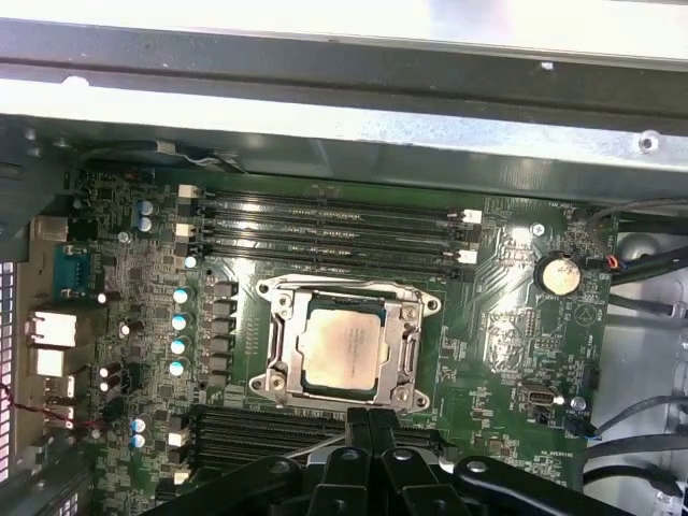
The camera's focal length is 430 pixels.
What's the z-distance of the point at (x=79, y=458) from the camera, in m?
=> 0.252 m
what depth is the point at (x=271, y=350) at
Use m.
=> 0.241 m
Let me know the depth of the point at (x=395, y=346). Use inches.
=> 9.3 in
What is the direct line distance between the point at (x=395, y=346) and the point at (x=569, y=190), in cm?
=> 11.8 cm
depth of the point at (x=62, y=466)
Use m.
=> 0.244 m
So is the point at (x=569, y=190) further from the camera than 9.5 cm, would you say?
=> Yes
